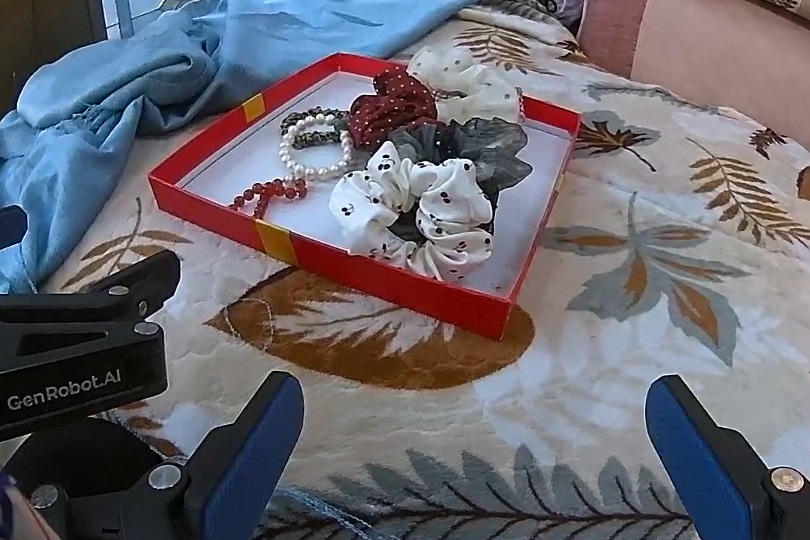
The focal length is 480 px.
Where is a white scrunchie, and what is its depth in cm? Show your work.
Location: (372, 198)
Edge pixels: (332, 192), (480, 226)
Size in pixels = sqrt((480 - 332)**2 + (226 - 192)**2) = 152 px
Actual size ~ 8.1 cm
Distance = focal length * actual size / size in pixels = 480 * 8.1 / 152 = 25.6 cm
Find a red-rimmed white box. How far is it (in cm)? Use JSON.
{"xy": [489, 300], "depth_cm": 23.6}
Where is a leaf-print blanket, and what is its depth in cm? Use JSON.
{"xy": [475, 536], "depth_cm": 17.5}
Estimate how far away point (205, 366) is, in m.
0.215
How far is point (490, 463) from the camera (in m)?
0.200
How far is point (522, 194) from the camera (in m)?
0.355
